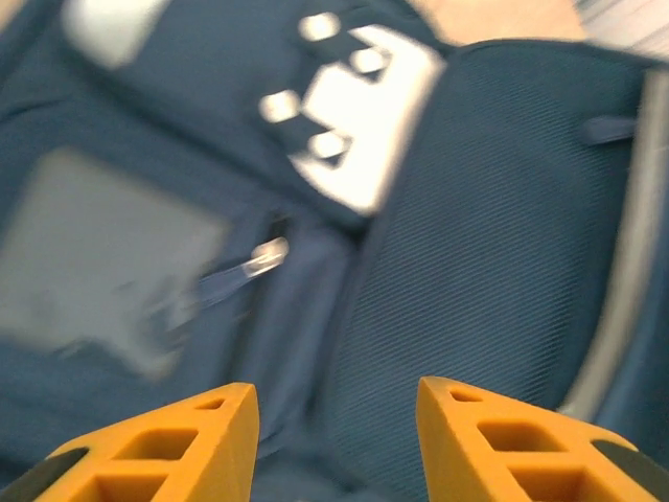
Question: Estimate the distance from the camera to the grey rectangular panel at column 105, row 261. Give it in centimeters. Tell me briefly.
Answer: Looks like 18.1 cm.

Question: Estimate the distance from the camera to point column 450, row 224. Give it in centimeters. Tell me briefly.
Answer: Looks like 21.1 cm.

Question: Estimate the distance from the camera to point column 517, row 215. Give it in centimeters. Tell me briefly.
Answer: Looks like 21.1 cm.

Question: Estimate the distance from the camera to point column 142, row 91. Give it in centimeters. Tell me briefly.
Answer: Looks like 20.0 cm.

